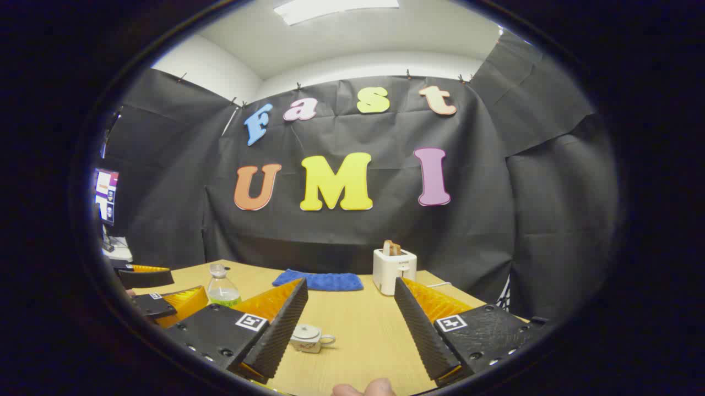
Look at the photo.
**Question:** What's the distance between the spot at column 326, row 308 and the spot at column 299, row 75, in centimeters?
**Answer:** 236 cm

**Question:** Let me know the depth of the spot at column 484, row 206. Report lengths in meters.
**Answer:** 0.64 m

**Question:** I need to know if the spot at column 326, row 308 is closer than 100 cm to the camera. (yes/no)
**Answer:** yes

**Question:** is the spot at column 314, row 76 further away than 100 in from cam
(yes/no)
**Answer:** no

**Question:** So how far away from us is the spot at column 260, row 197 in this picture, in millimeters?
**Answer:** 854 mm

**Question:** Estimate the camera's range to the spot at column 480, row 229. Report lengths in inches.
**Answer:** 25 in

